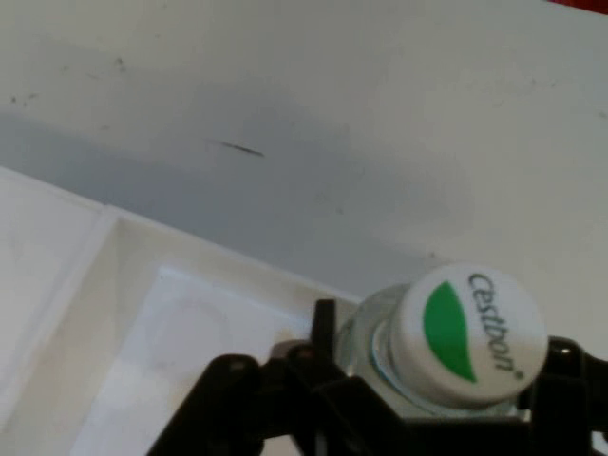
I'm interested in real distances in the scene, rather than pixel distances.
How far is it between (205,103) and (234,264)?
0.498 feet

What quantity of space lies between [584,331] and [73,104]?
0.341m

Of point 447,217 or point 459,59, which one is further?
point 459,59

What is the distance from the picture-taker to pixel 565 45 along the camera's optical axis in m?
0.385

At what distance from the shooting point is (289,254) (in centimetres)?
33.9

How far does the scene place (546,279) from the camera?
1.077ft

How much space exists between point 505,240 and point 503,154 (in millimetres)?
57

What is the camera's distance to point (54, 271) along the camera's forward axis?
258mm

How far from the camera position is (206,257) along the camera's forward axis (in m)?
0.279

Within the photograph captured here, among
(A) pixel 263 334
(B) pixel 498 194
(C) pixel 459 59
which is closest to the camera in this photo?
(A) pixel 263 334

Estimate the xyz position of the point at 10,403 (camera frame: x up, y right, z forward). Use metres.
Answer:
(-0.072, -0.121, 0.238)

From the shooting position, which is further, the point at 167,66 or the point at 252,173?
the point at 167,66

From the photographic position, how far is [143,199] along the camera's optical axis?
0.355 metres

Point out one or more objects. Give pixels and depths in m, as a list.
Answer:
- box wall (95, 247): 0.261 m

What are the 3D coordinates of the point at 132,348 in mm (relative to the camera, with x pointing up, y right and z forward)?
(-67, -95, 319)

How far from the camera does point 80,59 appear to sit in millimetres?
395

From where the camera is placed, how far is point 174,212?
351 mm

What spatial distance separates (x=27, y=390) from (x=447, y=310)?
0.195 m
